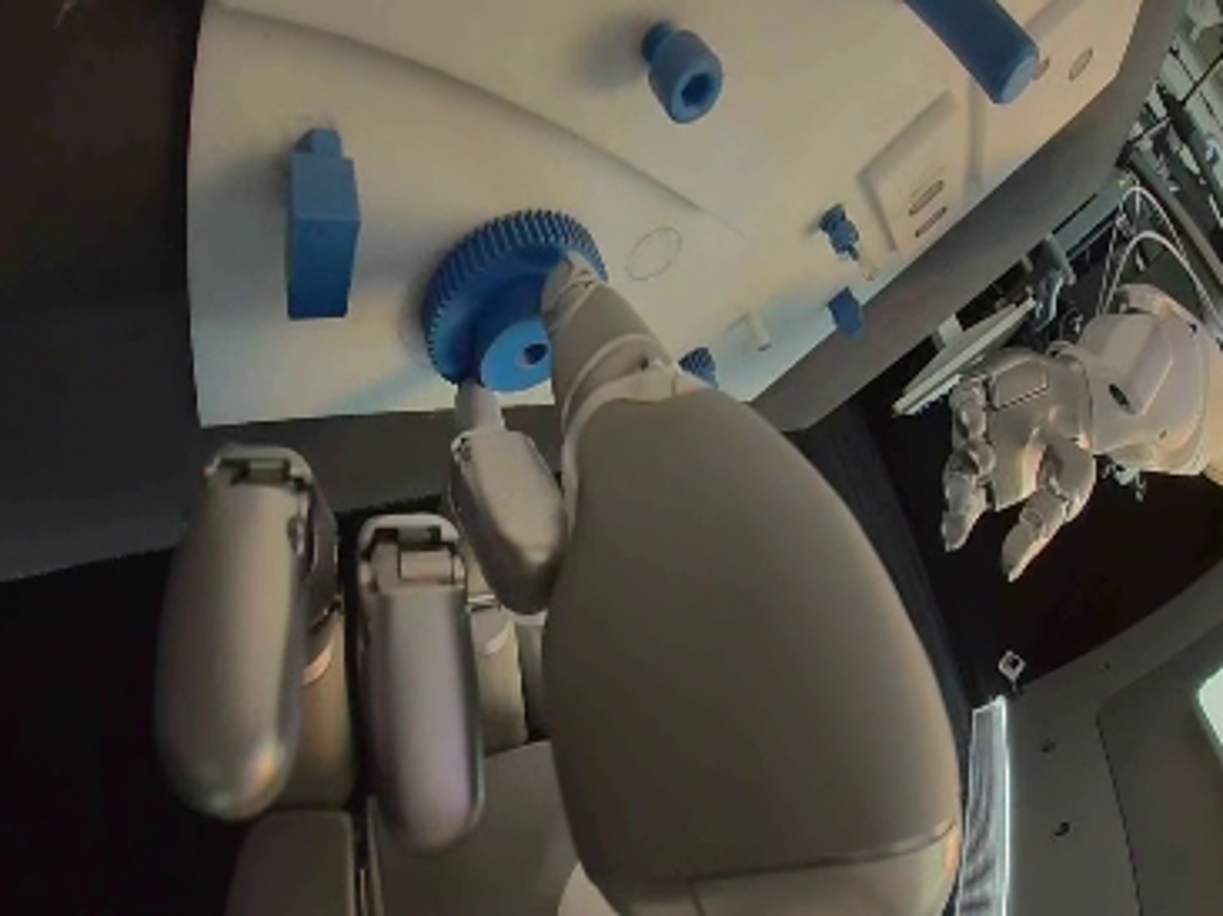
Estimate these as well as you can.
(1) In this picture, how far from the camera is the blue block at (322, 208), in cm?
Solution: 6.3
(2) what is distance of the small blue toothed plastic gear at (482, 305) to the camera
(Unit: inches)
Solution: 4.9
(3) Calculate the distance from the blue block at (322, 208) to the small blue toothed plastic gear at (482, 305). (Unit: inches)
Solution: 2.5
